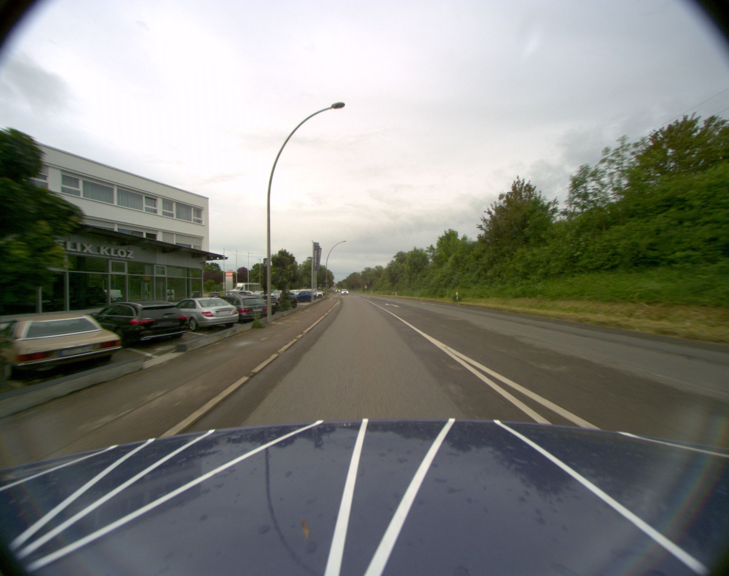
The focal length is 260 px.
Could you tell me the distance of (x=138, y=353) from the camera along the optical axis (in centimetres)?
828

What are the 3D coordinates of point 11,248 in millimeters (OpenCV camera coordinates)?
(-6308, -754, 4552)

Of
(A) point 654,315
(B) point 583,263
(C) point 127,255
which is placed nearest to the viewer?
(A) point 654,315

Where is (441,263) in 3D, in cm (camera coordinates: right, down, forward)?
(1221, -430, 4107)

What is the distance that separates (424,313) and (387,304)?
10065 millimetres

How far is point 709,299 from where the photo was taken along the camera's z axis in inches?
307

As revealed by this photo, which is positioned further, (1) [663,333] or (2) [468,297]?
(2) [468,297]

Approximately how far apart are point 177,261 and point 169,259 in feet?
3.04

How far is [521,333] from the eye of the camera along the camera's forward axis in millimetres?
8797

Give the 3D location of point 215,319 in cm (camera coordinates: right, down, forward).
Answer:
(-641, 121, 1093)

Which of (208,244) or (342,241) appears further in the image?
(342,241)

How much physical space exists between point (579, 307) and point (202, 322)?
55.1ft

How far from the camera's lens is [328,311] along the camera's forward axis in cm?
1954

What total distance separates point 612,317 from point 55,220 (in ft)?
54.6

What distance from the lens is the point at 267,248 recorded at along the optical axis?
37.5ft

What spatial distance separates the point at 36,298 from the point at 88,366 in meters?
3.37

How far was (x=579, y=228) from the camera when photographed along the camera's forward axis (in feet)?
46.5

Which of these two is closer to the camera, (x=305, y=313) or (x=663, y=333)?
(x=663, y=333)

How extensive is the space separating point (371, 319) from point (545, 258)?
11983 mm

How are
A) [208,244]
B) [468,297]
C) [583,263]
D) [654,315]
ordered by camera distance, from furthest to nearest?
[208,244]
[468,297]
[583,263]
[654,315]

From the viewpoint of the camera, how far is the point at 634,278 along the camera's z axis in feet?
35.4

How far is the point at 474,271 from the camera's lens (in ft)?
87.4

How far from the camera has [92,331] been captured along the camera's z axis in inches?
270
